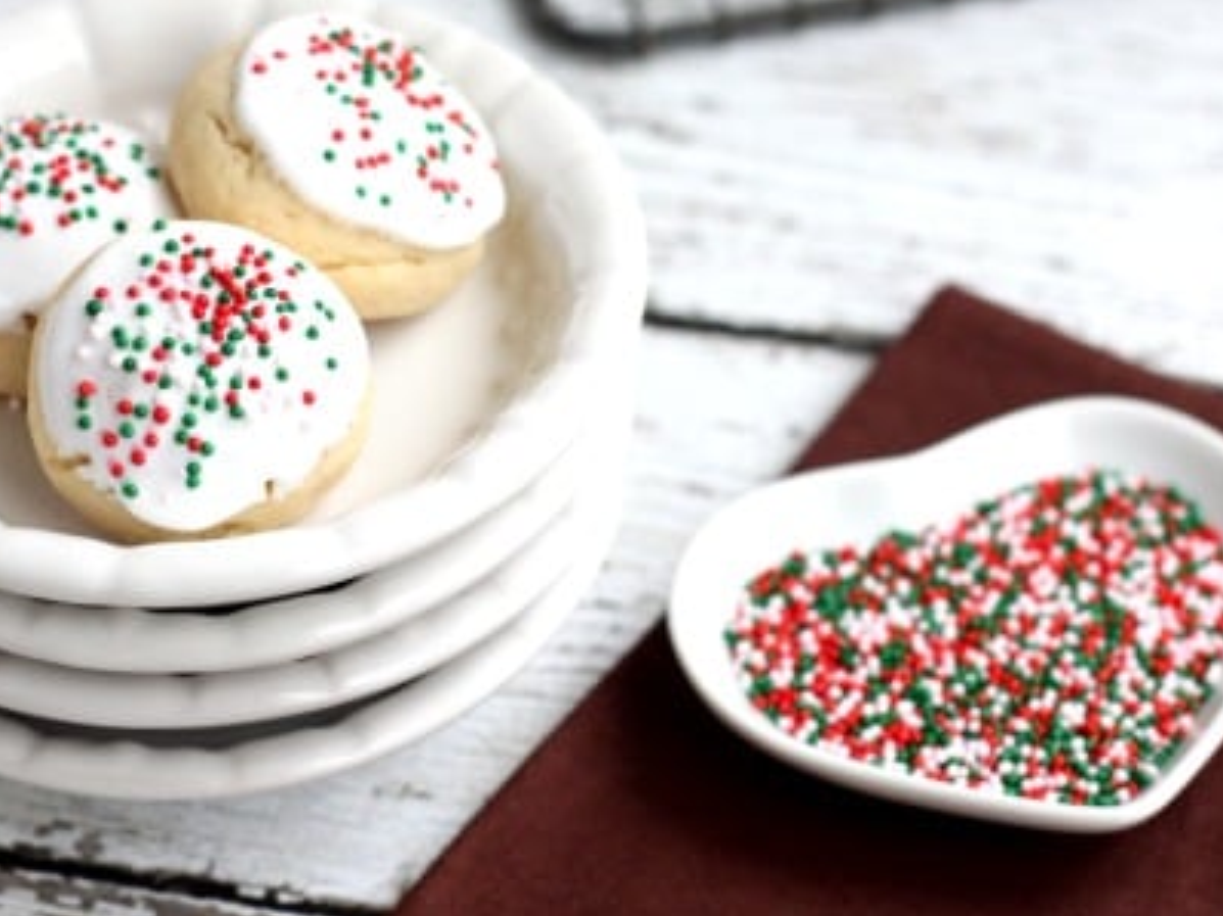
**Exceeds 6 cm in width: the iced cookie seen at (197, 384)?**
no

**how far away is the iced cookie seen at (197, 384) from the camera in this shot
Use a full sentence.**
The depth of the iced cookie seen at (197, 384) is 47.0 cm.

